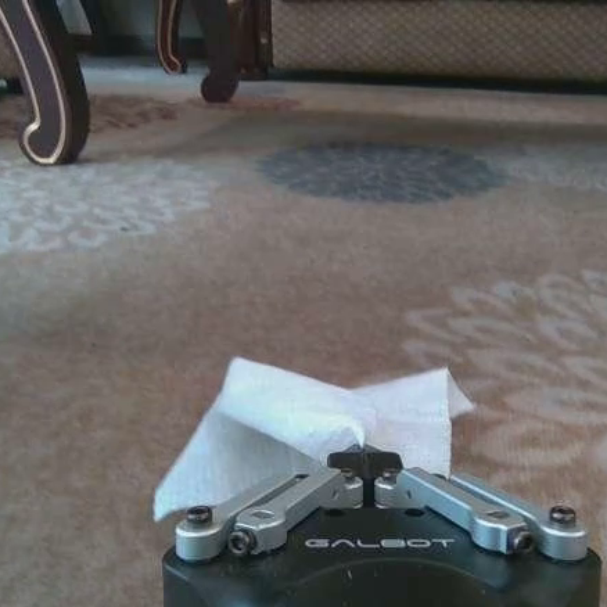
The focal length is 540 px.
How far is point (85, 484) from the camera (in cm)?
26.4
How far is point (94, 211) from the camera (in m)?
0.622
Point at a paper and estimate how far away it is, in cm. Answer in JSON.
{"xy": [275, 421], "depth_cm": 26.4}
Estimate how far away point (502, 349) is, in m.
0.378
